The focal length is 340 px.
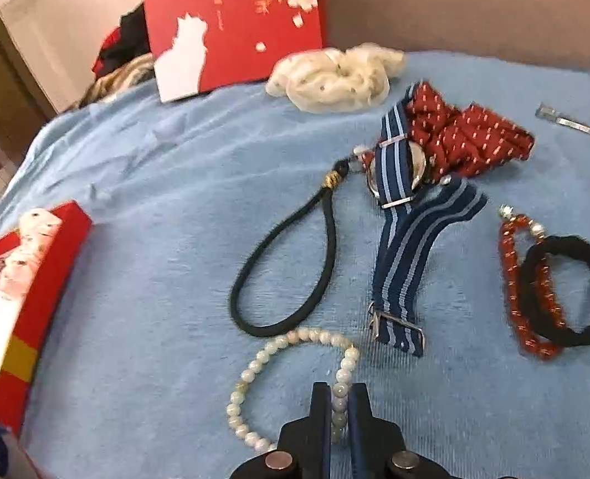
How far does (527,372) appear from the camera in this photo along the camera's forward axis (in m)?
0.107

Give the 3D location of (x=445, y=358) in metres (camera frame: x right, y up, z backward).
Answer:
(0.061, -0.047, -0.123)

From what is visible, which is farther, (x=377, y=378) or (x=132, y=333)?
(x=132, y=333)

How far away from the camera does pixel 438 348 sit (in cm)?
12.7

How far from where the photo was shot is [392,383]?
0.123 metres

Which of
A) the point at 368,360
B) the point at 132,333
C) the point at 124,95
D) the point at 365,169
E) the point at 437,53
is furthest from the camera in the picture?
the point at 124,95

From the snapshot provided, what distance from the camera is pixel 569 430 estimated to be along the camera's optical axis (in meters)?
0.084

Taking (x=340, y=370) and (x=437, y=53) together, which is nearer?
(x=340, y=370)

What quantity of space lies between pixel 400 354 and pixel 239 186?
157 millimetres

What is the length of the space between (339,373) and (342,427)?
0.022 metres

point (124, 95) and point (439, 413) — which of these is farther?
point (124, 95)

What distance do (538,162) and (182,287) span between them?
0.237 metres

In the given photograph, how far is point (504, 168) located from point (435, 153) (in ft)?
0.162

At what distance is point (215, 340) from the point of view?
16.2 centimetres

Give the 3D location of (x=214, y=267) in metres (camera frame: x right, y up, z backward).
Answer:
(-0.047, -0.015, -0.193)

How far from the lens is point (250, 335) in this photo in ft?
0.519

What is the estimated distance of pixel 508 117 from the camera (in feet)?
0.718

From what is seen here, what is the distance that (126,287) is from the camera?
8.18 inches

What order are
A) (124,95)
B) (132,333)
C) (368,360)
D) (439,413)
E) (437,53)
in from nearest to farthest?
1. (439,413)
2. (368,360)
3. (132,333)
4. (437,53)
5. (124,95)

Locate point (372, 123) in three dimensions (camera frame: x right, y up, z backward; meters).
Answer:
(0.057, 0.092, -0.248)

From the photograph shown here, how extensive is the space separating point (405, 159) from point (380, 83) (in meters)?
0.128

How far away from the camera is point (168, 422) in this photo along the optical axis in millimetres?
138

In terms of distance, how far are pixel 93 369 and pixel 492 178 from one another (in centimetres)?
26.7
